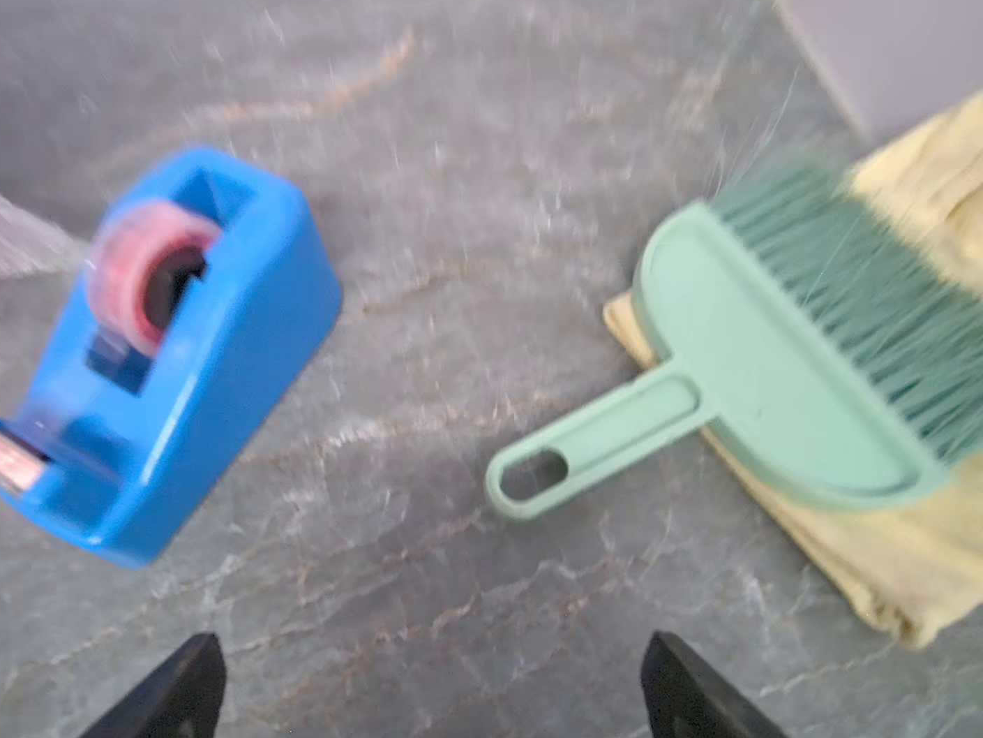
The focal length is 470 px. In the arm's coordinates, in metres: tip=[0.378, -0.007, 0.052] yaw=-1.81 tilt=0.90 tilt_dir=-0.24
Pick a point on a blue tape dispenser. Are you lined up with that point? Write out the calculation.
Blue tape dispenser: at (204, 306)
Going straight down, the gripper lands at: (431, 656)
Gap right in the picture: about -0.065 m
Gap up in the picture: about 0.083 m
Picture right, in the arm's axes = (cos(yaw), sin(yaw)) = (cos(-1.81), sin(-1.81)) = (-0.237, -0.972)
Picture up, in the arm's axes = (-sin(yaw), cos(yaw)) = (0.972, -0.237)
Move = gap right * picture right + gap up * picture up = -0.065 * (-0.237, -0.972) + 0.083 * (0.972, -0.237) = (0.096, 0.044) m
Target = tip + move = (0.378, -0.007) + (0.096, 0.044) = (0.474, 0.037) m
Distance to move = sqrt(0.096^2 + 0.044^2) = 0.106 m
Lined up (within 0.02 m)? 0.106 >= 0.02, so no
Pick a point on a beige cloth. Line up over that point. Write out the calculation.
Beige cloth: at (920, 561)
Going straight down, the gripper lands at: (431, 656)
Gap right in the picture: about 0.148 m
Gap up in the picture: about 0.025 m
Picture right, in the arm's axes = (cos(yaw), sin(yaw)) = (cos(-1.81), sin(-1.81)) = (-0.237, -0.972)
Picture up, in the arm's axes = (-sin(yaw), cos(yaw)) = (0.972, -0.237)
Move = gap right * picture right + gap up * picture up = 0.148 * (-0.237, -0.972) + 0.025 * (0.972, -0.237) = (-0.011, -0.150) m
Target = tip + move = (0.378, -0.007) + (-0.011, -0.150) = (0.367, -0.157) m
Distance to move = sqrt((-0.011)^2 + (-0.150)^2) = 0.150 m
Lined up already (within 0.02 m)? 0.150 >= 0.02, so no
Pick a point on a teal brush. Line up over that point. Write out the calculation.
Teal brush: at (850, 369)
Going straight down, the gripper lands at: (431, 656)
Gap right in the picture: about 0.146 m
Gap up in the picture: about 0.084 m
Picture right, in the arm's axes = (cos(yaw), sin(yaw)) = (cos(-1.81), sin(-1.81)) = (-0.237, -0.972)
Picture up, in the arm's axes = (-sin(yaw), cos(yaw)) = (0.972, -0.237)
Move = gap right * picture right + gap up * picture up = 0.146 * (-0.237, -0.972) + 0.084 * (0.972, -0.237) = (0.047, -0.162) m
Target = tip + move = (0.378, -0.007) + (0.047, -0.162) = (0.425, -0.169) m
Distance to move = sqrt(0.047^2 + (-0.162)^2) = 0.169 m
Lined up already (within 0.02 m)? 0.169 >= 0.02, so no
